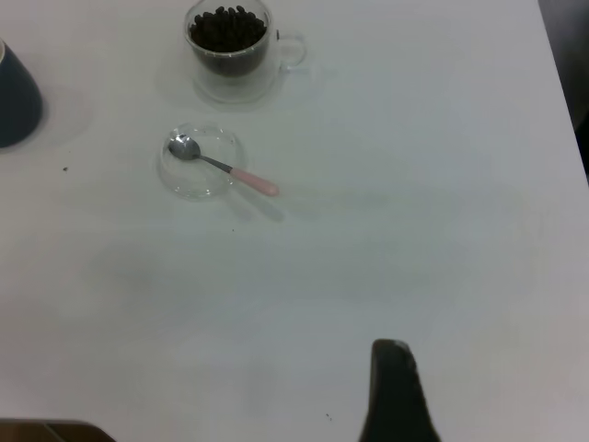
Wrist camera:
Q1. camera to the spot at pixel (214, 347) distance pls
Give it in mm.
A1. about 467 millimetres

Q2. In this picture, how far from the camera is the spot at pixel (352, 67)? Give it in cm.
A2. about 60.9 centimetres

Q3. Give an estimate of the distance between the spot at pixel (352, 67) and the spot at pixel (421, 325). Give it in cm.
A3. about 29.3 centimetres

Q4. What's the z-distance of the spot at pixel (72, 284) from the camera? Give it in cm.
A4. about 49.7 centimetres

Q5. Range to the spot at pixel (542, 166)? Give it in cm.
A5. about 54.3 centimetres

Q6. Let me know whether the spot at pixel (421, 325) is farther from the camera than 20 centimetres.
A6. yep

